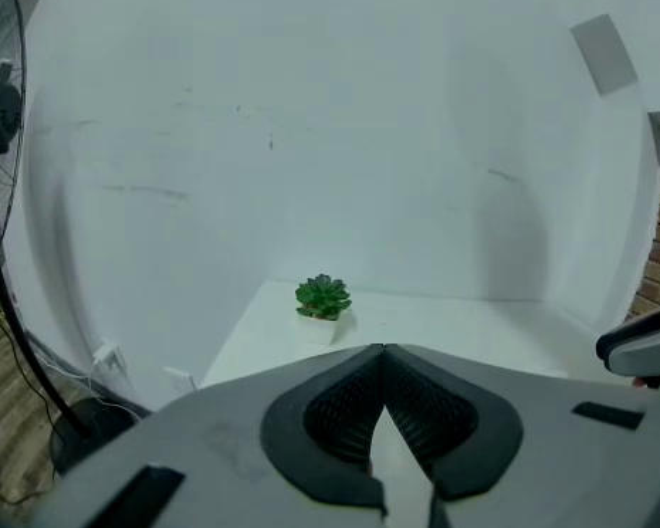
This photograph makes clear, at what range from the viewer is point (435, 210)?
1.202 ft

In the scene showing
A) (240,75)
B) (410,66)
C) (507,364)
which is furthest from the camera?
(240,75)

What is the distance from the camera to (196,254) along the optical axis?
0.41m

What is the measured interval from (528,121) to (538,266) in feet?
1.21

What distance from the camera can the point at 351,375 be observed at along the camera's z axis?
0.08 metres

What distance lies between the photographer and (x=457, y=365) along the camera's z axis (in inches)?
2.87

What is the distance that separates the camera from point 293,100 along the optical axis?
313 millimetres

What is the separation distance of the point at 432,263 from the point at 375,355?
1.187ft

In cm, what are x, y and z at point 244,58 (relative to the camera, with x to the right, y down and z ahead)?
(-17.5, -35.7, 28.7)

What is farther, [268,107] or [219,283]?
[219,283]

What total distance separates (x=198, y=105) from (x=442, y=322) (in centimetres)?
60.0

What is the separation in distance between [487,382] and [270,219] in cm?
38.6

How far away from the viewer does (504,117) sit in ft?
0.94

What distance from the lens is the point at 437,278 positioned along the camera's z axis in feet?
1.36

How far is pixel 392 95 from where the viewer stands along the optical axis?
299 millimetres

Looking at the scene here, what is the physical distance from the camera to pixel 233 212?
1.258 ft

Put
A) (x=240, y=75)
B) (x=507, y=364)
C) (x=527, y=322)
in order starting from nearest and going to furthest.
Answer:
(x=507, y=364)
(x=240, y=75)
(x=527, y=322)

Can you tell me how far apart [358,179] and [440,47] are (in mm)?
320

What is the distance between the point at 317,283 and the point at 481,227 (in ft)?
1.18

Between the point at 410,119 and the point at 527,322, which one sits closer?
the point at 410,119

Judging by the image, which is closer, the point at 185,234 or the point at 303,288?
the point at 303,288

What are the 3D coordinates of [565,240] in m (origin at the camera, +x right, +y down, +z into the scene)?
(0.633, -0.048, 0.365)

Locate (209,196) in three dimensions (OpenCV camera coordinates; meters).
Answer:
(-0.227, -0.119, 0.376)
